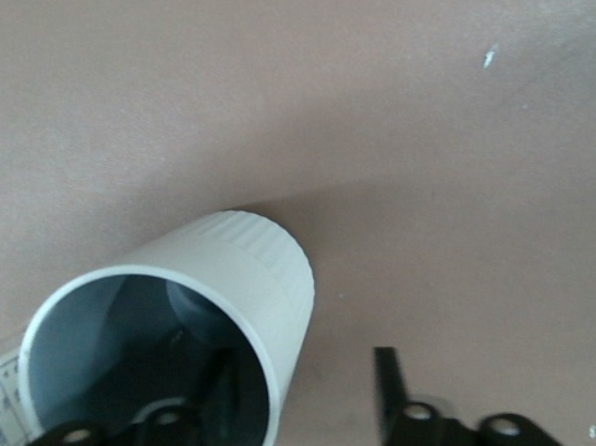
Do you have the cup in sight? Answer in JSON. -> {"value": true}
